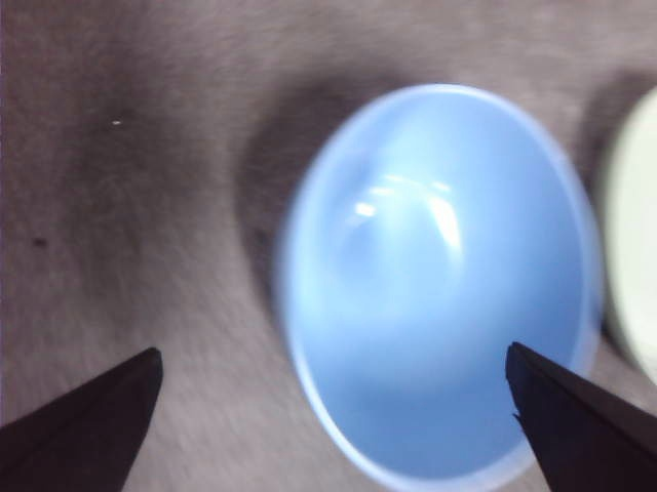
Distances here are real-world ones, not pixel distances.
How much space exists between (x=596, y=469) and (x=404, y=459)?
0.09 m

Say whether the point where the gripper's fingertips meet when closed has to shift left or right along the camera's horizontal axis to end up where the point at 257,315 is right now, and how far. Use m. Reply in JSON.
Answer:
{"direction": "left", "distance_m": 0.032}

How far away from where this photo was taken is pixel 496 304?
8.58 inches

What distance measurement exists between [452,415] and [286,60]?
0.524 ft

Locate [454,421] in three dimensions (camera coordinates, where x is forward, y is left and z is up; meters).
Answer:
(0.185, -0.046, -0.069)

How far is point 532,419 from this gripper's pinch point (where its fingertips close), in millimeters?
48

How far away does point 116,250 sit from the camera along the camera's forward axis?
0.16 meters

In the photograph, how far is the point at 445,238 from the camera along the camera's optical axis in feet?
0.72

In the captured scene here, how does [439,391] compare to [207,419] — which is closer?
[207,419]

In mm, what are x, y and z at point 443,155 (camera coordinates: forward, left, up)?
(200, -46, 39)

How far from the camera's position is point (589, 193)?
0.27 m

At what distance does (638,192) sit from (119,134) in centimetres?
28.9

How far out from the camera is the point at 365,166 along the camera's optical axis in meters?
0.19

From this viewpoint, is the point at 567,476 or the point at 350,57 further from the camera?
the point at 350,57

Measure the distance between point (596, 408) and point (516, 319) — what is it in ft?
0.43

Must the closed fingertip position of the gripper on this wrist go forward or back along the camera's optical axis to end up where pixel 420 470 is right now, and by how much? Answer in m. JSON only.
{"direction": "forward", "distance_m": 0.036}

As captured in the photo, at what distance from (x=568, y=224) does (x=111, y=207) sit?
181 mm

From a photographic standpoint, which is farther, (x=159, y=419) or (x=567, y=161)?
(x=567, y=161)

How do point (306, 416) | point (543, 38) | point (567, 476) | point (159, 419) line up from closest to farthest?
point (567, 476), point (159, 419), point (306, 416), point (543, 38)

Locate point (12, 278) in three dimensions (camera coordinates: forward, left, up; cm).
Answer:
(14.9, 10.3, -1.0)

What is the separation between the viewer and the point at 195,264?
174mm

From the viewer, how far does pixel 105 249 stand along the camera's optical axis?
0.16 meters

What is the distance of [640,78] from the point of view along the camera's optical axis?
0.30 m

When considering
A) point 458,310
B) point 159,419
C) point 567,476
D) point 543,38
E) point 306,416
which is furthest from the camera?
point 543,38

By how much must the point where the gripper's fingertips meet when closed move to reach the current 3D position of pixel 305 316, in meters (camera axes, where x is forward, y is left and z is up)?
(0.061, 0.013, 0.002)

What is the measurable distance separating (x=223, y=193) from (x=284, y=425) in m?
0.10

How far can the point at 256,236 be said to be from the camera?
0.608 ft
